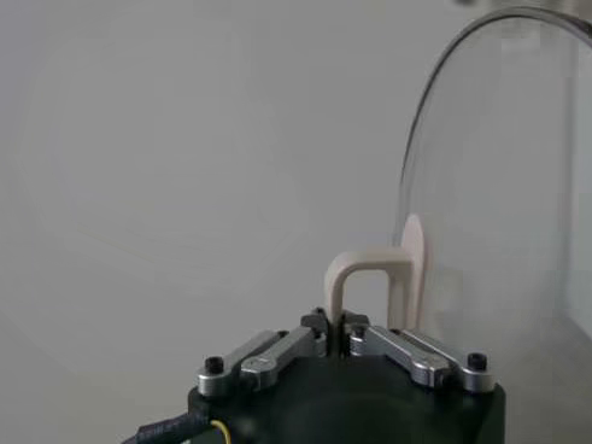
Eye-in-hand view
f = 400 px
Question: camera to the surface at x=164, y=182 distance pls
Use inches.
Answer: 26.1 in

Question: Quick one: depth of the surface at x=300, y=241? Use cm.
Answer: 66.0 cm

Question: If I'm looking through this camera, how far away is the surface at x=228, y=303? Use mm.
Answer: 696 mm

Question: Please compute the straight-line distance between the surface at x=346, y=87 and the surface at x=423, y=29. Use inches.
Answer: 5.4 in

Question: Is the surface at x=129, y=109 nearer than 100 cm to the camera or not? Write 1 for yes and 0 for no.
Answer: 1

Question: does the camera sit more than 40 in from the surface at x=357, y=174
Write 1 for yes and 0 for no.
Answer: 0

